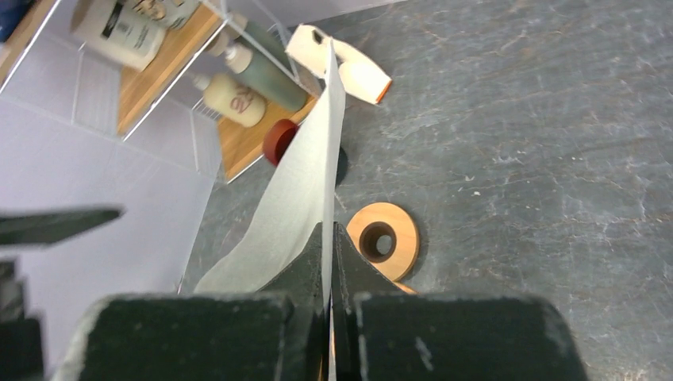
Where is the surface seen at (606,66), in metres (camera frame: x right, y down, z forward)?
(0.334, -0.154, 0.417)

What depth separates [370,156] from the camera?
582 millimetres

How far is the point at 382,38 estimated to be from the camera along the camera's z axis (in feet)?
2.103

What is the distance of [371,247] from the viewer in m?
0.519

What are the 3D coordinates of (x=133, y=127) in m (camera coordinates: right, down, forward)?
(-0.351, -0.111, 0.591)

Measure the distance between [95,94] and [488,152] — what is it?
2.362 feet

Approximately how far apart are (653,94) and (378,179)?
0.350 meters

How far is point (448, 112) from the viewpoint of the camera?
1.715 ft

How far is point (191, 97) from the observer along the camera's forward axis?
31.67 inches

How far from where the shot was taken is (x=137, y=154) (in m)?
0.741

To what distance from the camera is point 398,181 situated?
1.762ft

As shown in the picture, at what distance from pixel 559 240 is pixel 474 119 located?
20.0 cm

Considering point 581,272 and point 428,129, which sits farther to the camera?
point 428,129

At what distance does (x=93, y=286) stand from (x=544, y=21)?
3.090 feet

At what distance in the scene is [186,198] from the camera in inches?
33.27

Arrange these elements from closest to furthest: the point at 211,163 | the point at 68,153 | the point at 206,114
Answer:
the point at 68,153 → the point at 211,163 → the point at 206,114

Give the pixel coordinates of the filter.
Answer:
[305,178]

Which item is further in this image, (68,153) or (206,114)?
(206,114)
